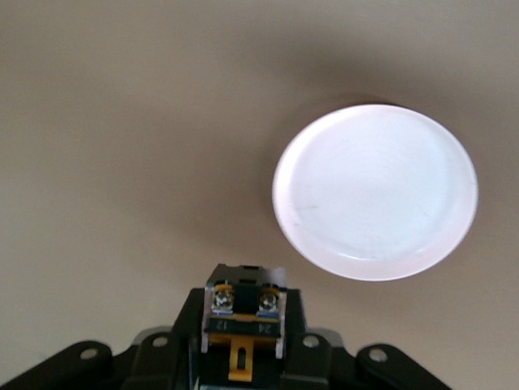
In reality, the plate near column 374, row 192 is 18.9 cm wide.
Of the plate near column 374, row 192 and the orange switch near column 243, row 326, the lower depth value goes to the orange switch.
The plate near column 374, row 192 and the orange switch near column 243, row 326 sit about 28.0 cm from each other.
